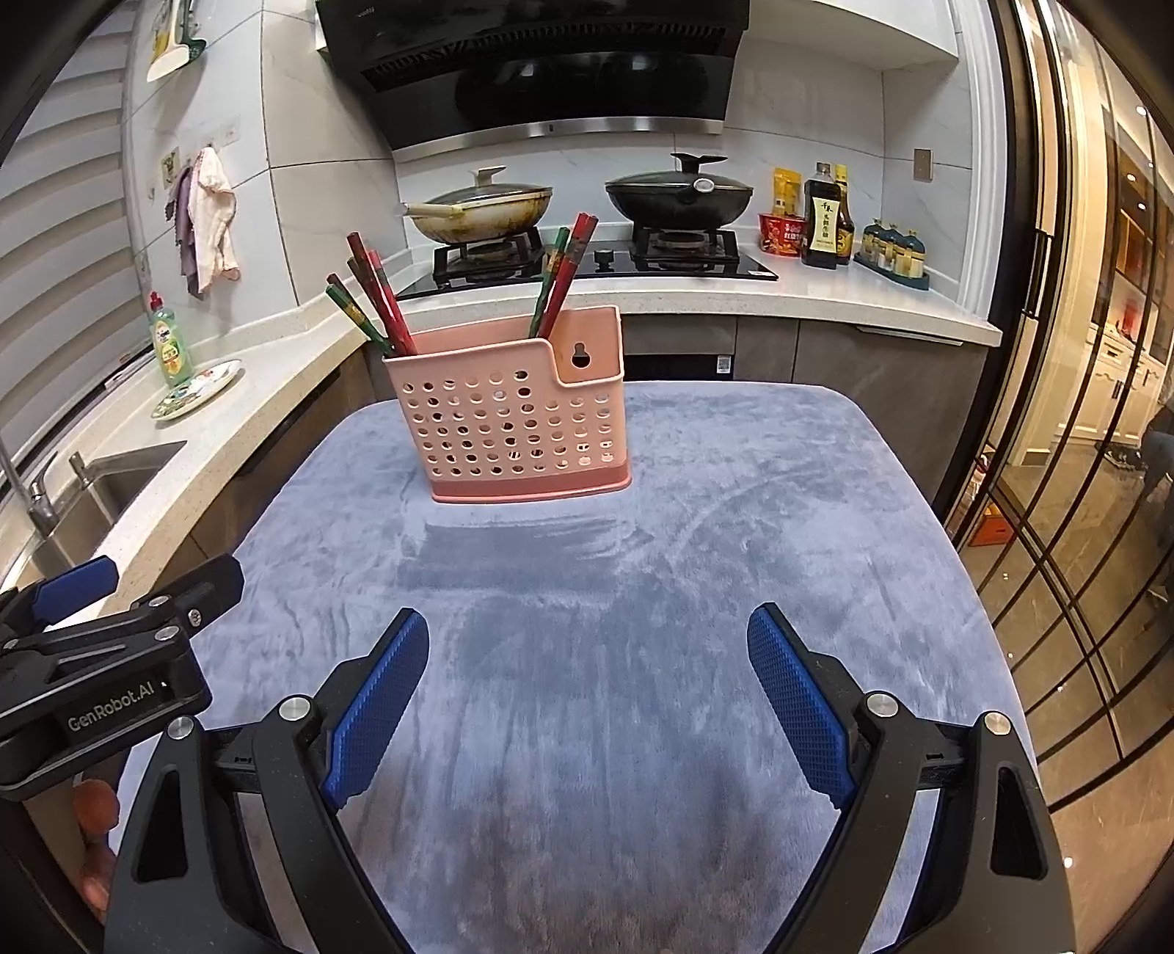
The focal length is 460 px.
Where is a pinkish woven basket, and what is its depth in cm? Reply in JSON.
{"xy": [511, 419], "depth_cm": 34.6}
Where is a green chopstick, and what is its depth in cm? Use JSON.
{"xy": [564, 233], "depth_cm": 31.5}
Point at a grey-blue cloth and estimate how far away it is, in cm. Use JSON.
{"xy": [588, 776], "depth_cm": 21.1}
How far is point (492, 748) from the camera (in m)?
0.227
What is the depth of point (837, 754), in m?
0.065
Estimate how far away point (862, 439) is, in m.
0.429
